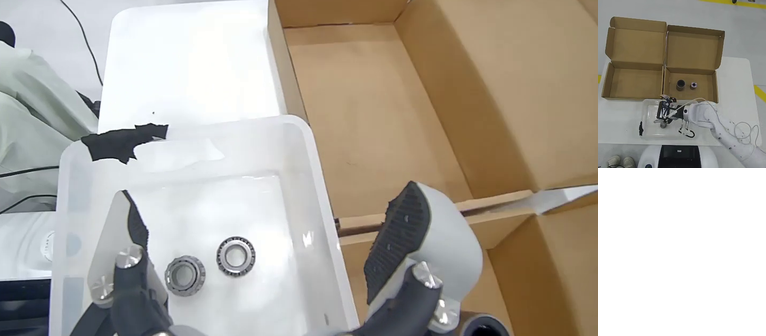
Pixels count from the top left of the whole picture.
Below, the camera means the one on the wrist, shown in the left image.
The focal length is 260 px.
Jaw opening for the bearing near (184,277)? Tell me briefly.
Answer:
For the bearing near (184,277), the width is 3.8 centimeters.
